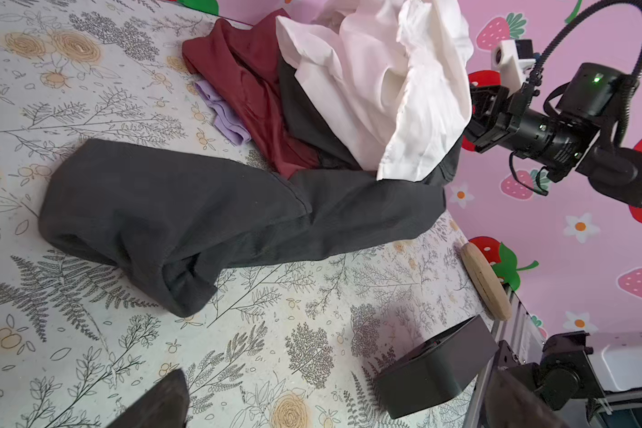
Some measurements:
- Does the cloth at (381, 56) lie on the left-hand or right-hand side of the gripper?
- The answer is right.
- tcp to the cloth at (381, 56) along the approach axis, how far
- 311 millimetres or so.
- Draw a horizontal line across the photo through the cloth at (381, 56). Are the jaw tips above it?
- No.
